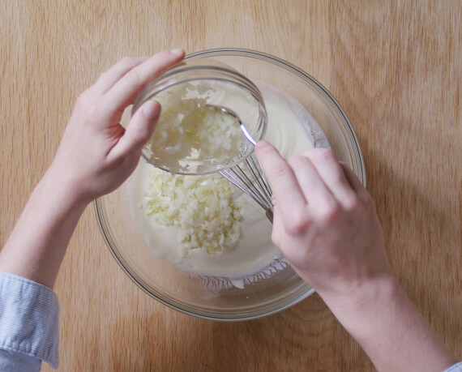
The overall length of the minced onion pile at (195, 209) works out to 10.8cm.
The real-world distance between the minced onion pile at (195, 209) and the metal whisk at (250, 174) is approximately 6.8cm.
